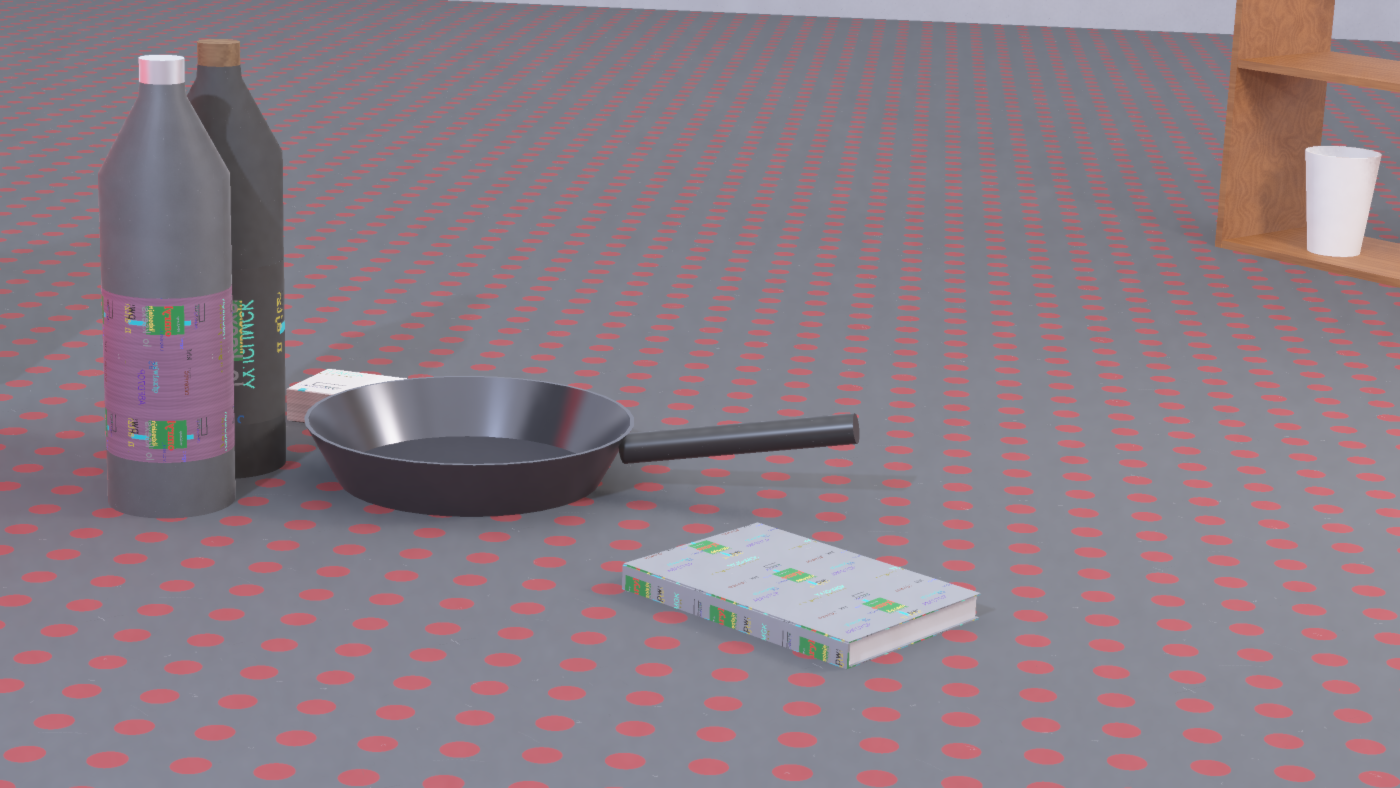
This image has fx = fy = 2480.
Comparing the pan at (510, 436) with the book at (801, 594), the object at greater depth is the pan.
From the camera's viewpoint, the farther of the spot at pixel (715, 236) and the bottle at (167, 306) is the spot at pixel (715, 236).
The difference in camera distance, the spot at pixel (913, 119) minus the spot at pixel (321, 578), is 6.5 ft.
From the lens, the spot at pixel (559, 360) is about 7.1 ft away.
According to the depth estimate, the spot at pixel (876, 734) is 4.5 ft from the camera.
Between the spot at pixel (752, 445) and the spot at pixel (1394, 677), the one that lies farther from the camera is the spot at pixel (752, 445).
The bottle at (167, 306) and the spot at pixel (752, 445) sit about 1.4 ft from each other.
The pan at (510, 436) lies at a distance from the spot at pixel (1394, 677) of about 2.3 ft.
